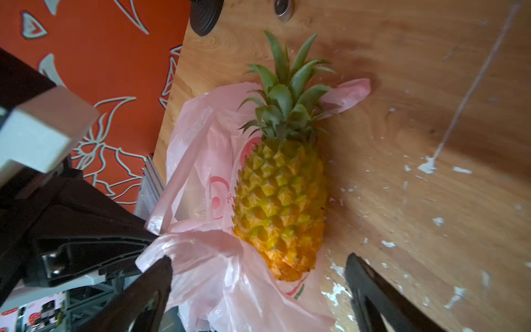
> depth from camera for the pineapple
Roughly 166 mm
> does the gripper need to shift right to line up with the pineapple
Yes
